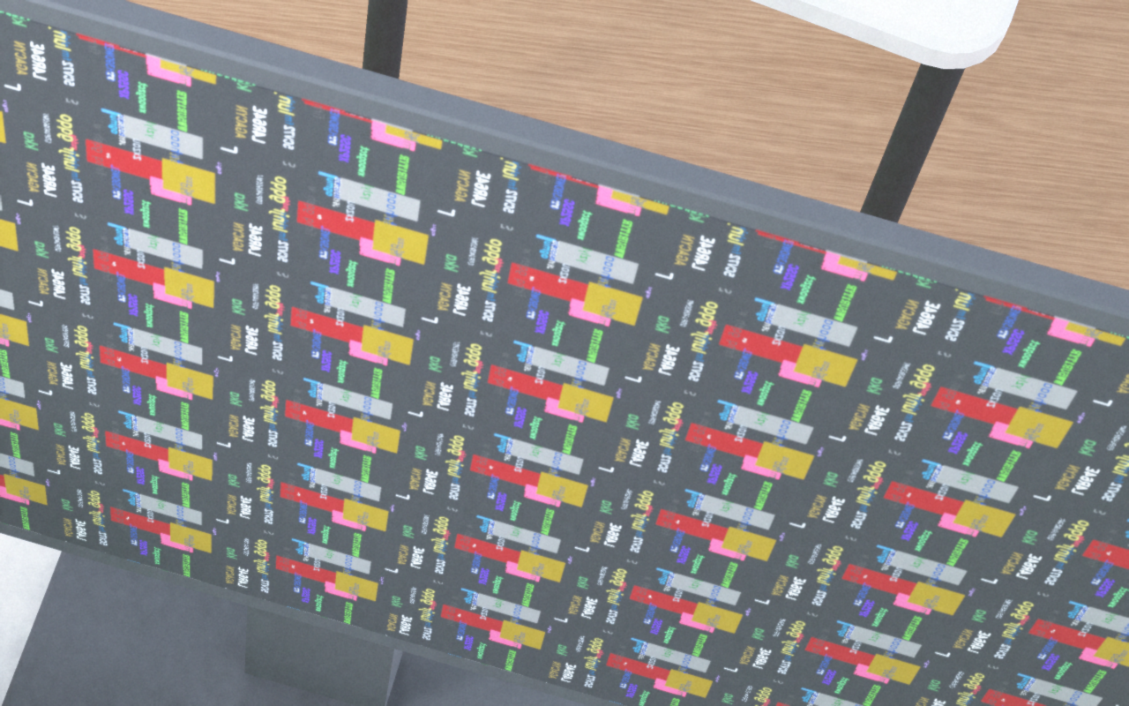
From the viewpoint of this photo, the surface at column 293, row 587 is 951 mm away.
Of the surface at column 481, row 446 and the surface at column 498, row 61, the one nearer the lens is the surface at column 481, row 446.
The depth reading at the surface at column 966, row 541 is 794 mm.
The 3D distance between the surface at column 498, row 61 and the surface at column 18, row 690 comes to 1299 mm.
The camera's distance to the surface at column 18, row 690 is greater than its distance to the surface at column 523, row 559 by 165 mm.
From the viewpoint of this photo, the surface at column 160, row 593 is 1072 mm away.
